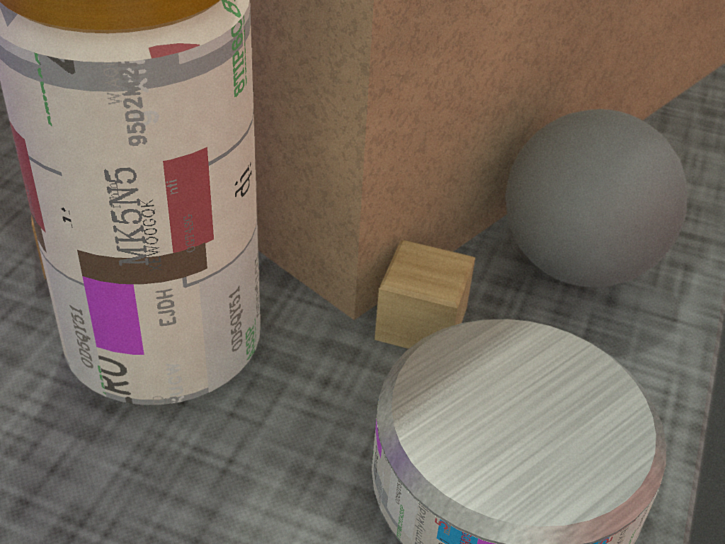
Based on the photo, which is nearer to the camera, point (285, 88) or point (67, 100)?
point (67, 100)

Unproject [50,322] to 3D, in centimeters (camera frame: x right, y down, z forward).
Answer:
(-11.3, 1.8, 34.4)

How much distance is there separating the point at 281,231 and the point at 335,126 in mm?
66

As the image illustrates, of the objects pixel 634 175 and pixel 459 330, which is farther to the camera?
pixel 634 175

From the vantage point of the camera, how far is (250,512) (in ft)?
0.949

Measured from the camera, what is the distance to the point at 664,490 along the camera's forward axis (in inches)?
11.93

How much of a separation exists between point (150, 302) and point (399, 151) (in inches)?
3.82

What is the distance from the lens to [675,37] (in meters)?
0.444

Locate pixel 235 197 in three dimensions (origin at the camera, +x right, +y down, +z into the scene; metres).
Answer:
(-0.037, -0.022, 0.276)

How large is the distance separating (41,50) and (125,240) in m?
0.058

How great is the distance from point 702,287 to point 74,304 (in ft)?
0.782

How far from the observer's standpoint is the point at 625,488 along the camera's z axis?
10.25 inches

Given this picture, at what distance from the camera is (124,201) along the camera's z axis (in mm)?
255

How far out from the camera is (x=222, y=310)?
297mm

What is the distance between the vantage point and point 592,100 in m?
0.411

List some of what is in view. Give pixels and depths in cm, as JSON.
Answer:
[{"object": "ball", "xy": [596, 197], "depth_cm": 32.7}, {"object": "can", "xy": [515, 440], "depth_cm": 27.1}]

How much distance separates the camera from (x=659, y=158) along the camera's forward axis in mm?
334

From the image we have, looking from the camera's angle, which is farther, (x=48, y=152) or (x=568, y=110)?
(x=568, y=110)
